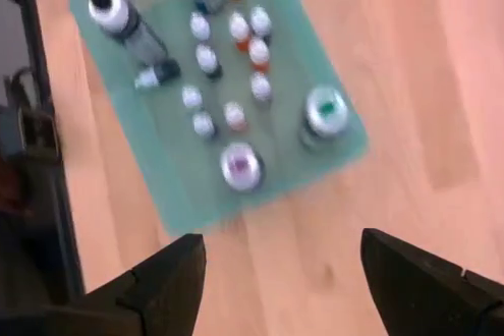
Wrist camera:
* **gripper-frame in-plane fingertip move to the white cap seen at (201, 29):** Left by 0.064m, then up by 0.086m.
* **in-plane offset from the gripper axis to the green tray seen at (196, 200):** Left by 0.070m, then down by 0.079m.
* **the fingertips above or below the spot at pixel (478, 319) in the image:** Above.
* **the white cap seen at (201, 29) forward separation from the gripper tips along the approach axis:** 0.270m.
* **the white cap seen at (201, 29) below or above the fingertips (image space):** Above.
